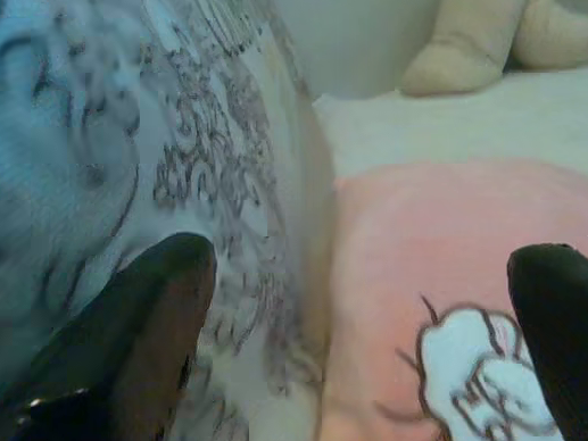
<question>At which pixel can you see a cushion, and how far away, in centimetres?</question>
<answer>(470, 252), 25.7 centimetres</answer>
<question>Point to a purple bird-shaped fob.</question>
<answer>No purple bird-shaped fob visible</answer>
<question>What's farther from the viewpoint: point (233, 315) or point (413, 65)?</question>
<answer>point (413, 65)</answer>
<question>Calculate the distance from point (216, 43) to point (563, 304). Measure in centimetres. Number only.</question>
<answer>22.9</answer>
